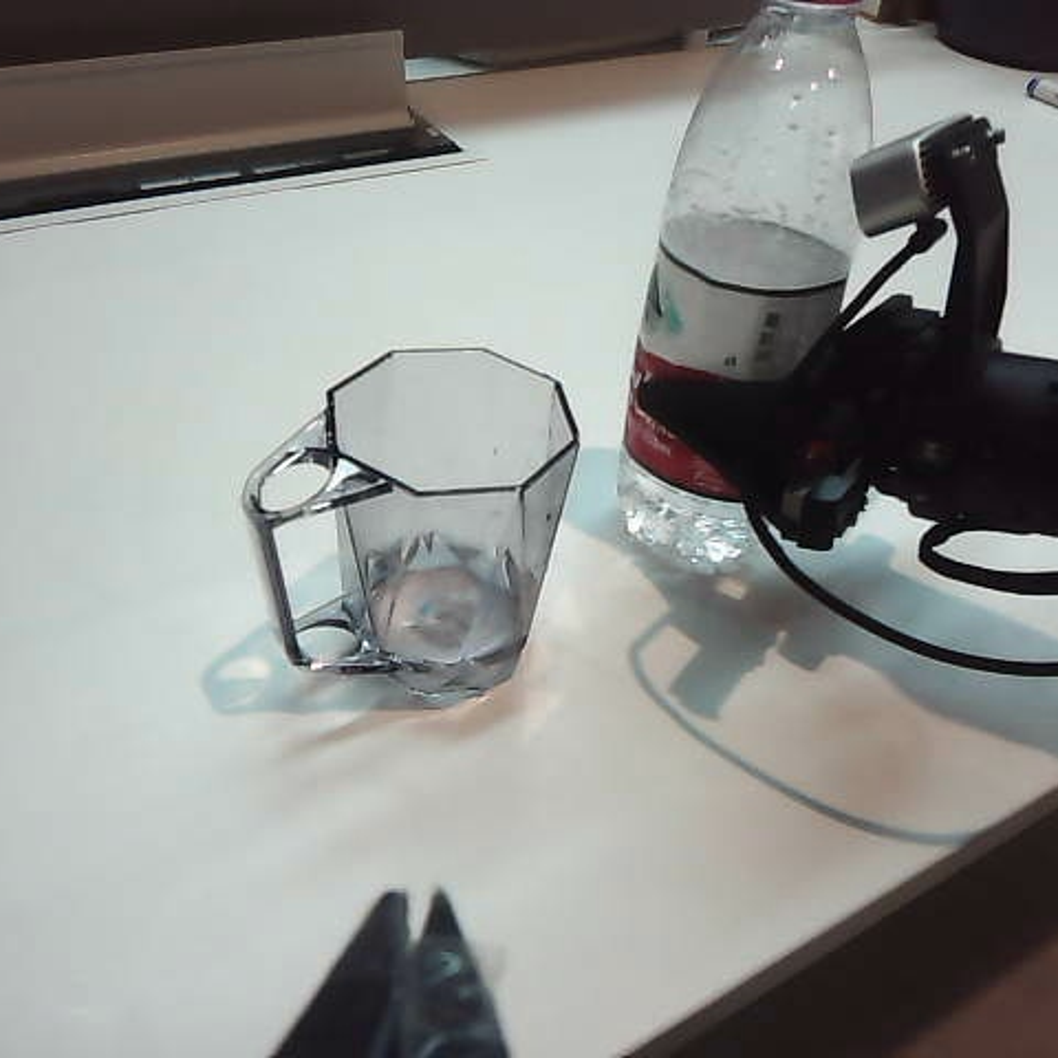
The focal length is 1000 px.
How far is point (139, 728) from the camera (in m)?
0.340
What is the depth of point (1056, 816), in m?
0.399
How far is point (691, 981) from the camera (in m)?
0.289
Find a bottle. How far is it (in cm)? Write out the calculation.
Location: (761, 232)
Edges: (658, 257), (840, 303)
Size in pixels = √((840 − 658)² + (303 − 257)²) = 188 px
True size ≈ 6.2 cm
Distance = focal length × true size / size in pixels = 1000 × 6.2 / 188 = 33.0 cm
